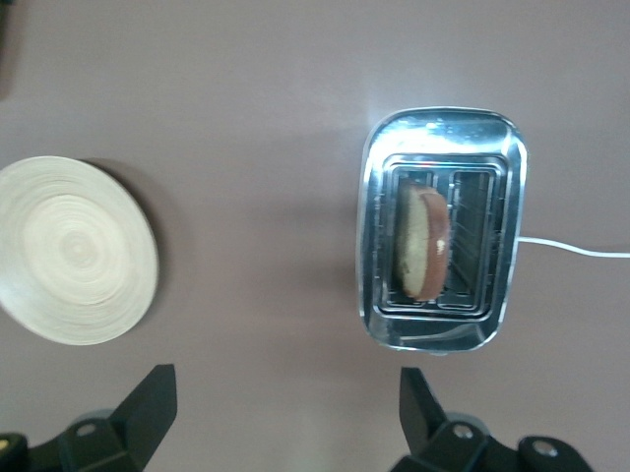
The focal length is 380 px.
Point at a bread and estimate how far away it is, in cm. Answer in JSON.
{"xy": [423, 241], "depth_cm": 33.9}
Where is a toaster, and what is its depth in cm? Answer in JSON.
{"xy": [472, 236], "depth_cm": 40.7}
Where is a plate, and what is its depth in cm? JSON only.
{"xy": [74, 251], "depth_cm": 61.8}
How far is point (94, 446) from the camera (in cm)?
9.9
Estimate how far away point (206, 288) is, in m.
0.616
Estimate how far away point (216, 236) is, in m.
0.595
